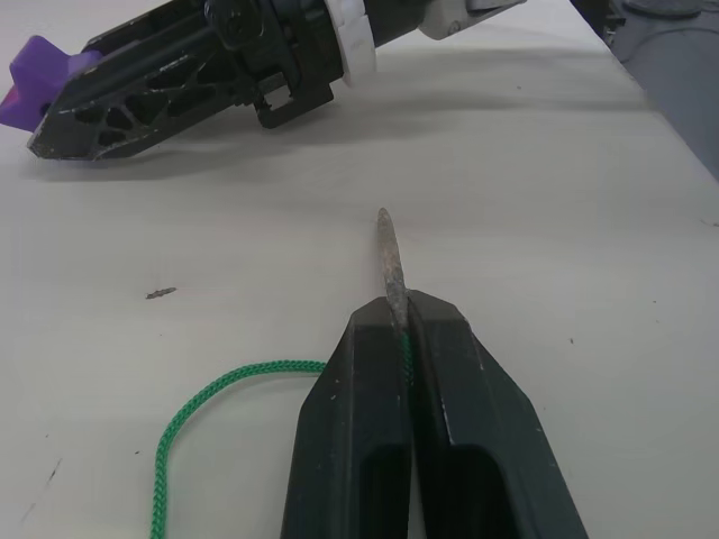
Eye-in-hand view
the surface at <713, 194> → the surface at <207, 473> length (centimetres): 17.4
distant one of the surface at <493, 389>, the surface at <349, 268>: surface at <349, 268>
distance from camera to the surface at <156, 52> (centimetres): 13.4
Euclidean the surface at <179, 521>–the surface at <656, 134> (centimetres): 20.7
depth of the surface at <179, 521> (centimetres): 8.3
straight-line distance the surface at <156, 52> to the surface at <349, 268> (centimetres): 8.9
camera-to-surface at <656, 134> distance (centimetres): 17.6
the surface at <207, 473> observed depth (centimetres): 8.9
